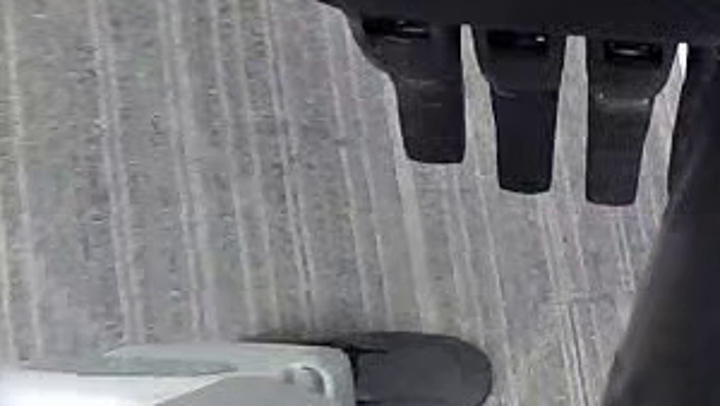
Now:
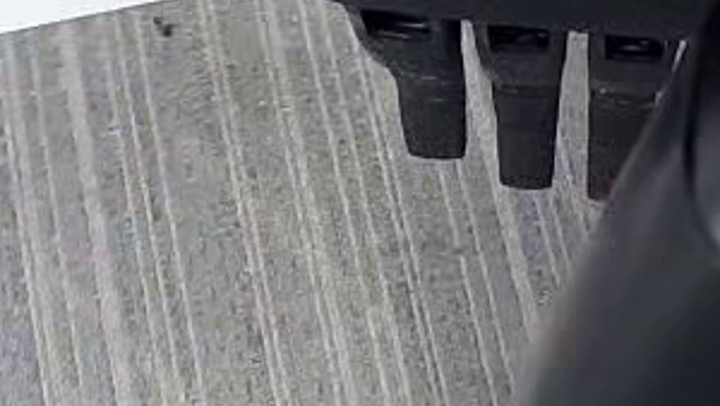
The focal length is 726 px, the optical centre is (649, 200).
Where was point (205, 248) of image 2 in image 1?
[50, 92]
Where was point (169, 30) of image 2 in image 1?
out of view
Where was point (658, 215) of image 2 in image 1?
on the gripper
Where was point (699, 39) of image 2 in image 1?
on the gripper
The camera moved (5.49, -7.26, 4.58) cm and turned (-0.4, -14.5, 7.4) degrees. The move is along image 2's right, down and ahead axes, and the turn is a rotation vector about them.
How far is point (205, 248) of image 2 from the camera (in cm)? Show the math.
Same point in image 1: (50, 92)
Lens distortion: small
Without the rotation = (50, 92) rotated by (0.4, 14.5, -7.4) degrees = (302, 159)
Disparity in x = 302 − 205 = 97 px
Pixels from centre = 302 − 649 = -347 px
Depth = (focal length × move right − pixels from centre × move ahead) / disparity = (726 × 5.49 − (-347) × 4.58) / 97 = (3985.74 − (-1589.26)) / 97 = 5575 / 97 = 57.5 cm
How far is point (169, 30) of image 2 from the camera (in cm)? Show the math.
Same point in image 1: out of view, so can't triangulate
Estimated depth ≈ 59.6 cm
